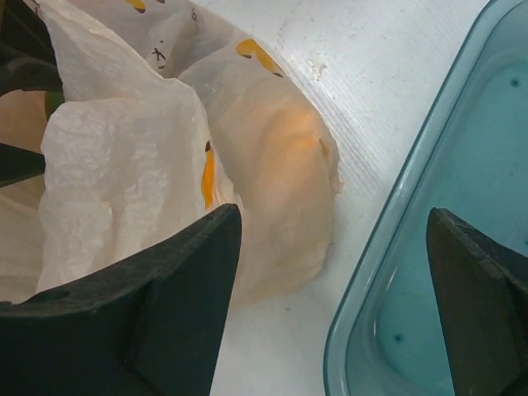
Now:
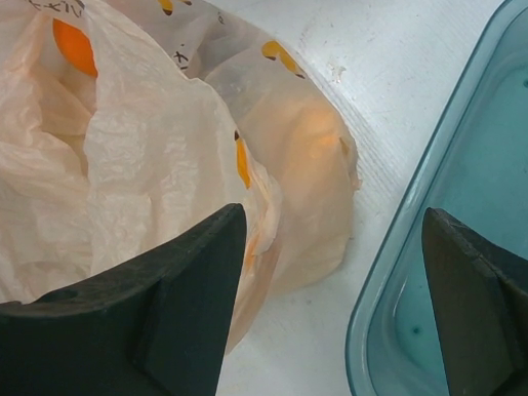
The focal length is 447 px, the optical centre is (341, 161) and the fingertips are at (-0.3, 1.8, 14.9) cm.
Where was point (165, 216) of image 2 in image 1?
[126, 230]
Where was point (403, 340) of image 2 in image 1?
[384, 347]
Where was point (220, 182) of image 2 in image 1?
[192, 195]
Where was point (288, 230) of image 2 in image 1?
[262, 237]
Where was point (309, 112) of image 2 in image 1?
[286, 112]
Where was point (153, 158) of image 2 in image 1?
[118, 164]
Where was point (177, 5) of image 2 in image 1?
[150, 4]
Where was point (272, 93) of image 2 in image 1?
[247, 93]
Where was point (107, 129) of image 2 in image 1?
[69, 128]
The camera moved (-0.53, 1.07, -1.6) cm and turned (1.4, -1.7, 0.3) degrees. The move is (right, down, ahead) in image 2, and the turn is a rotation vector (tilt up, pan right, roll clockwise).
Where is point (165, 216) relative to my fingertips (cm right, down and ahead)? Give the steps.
Same point in image 1: (126, 230)
Lens distortion: small
Corrected for the turn = (126, 230) rotated by (-1.4, 1.7, -0.3) degrees = (142, 241)
Parallax in y = 241 - 216 = 25 px
Pixels from centre = 241 - 161 = 80 px
Depth = (focal length * move down - pixels from centre * move ahead) / parallax = (447 * 1.07 - 80 * (-1.6)) / 25 = (478.29 - (-128)) / 25 = 606.29 / 25 = 24.3 cm
Right of the camera = (x - centre x) * depth / focal length = (165 - 341) * 24.3 / 447 = -9.6 cm
Down from the camera = (y - centre y) * depth / focal length = (216 - 161) * 24.3 / 447 = 3.0 cm
Offset = (right, down, depth) - fingertips = (-9.6, 3.0, 24.3) - (-0.3, 1.8, 14.9) = (-9.3, 1.2, 9.4) cm
Between the fingers? no
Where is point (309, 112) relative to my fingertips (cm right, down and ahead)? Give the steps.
Same point in image 1: (286, 112)
Lens distortion: small, but there's too little parallax to triangulate reliably
Depth ≈ 32.2 cm
Right of the camera = (x - centre x) * depth / focal length = (309 - 341) * 32.2 / 447 = -2.3 cm
Down from the camera = (y - centre y) * depth / focal length = (112 - 161) * 32.2 / 447 = -3.5 cm
Offset = (right, down, depth) - fingertips = (-2.3, -3.5, 32.2) - (-0.3, 1.8, 14.9) = (-2.0, -5.3, 17.3) cm
Between the fingers? no
